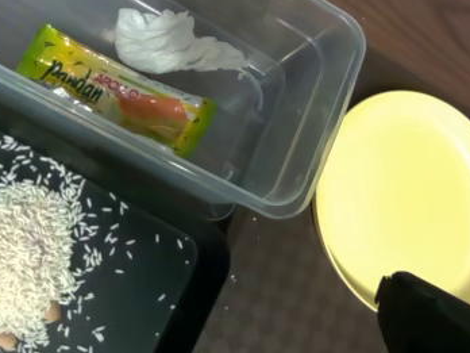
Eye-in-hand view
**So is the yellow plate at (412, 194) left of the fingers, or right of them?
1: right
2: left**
1

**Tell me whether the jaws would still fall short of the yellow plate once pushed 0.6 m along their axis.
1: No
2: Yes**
1

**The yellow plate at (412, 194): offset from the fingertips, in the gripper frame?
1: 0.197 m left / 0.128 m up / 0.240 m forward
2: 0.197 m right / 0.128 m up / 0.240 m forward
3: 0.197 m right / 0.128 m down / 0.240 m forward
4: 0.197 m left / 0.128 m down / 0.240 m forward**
3

